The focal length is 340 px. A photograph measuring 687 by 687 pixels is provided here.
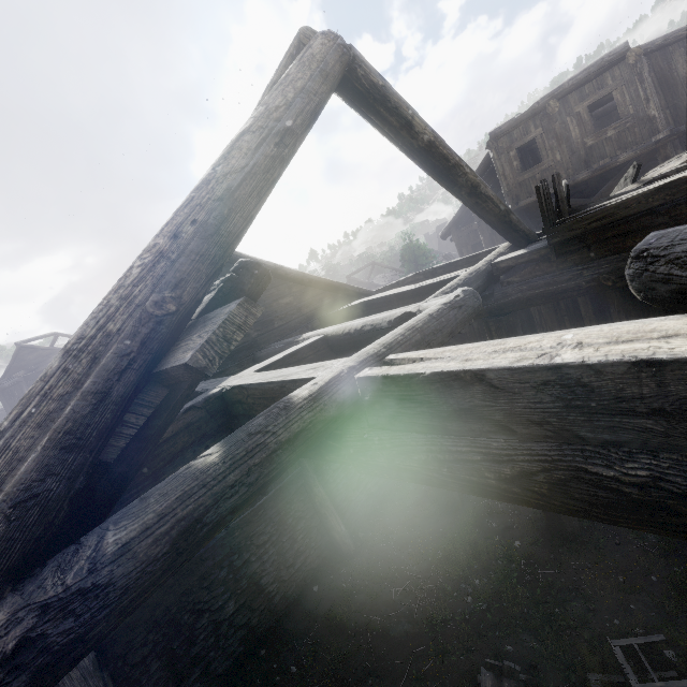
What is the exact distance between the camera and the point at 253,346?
7.51 meters

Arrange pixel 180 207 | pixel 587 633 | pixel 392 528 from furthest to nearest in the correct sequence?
1. pixel 392 528
2. pixel 587 633
3. pixel 180 207

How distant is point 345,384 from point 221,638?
680cm

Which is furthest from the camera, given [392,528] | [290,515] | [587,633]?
[392,528]

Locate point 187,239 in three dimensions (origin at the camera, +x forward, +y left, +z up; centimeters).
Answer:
(201, 91, 61)

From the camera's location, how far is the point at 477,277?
17.5 ft

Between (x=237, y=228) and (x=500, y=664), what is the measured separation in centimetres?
637

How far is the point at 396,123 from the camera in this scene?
4176 mm

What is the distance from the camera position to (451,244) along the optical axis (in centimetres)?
5572

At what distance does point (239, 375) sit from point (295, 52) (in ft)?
12.1

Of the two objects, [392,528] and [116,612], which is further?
[392,528]

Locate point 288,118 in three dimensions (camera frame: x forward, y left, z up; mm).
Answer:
(2725, 438, 1784)

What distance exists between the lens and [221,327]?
5.32 feet

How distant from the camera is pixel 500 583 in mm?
6270

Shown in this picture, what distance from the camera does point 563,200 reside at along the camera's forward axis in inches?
201

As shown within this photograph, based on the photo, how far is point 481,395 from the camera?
6.04ft

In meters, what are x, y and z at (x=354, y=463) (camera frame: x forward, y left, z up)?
(2.67, -0.09, -0.93)

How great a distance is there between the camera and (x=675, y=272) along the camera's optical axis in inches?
60.6

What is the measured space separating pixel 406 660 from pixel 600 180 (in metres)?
16.9

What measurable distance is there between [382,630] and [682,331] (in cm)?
717

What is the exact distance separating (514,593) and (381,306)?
18.6 ft

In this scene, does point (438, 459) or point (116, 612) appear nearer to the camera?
point (116, 612)

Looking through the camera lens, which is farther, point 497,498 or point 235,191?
point 235,191
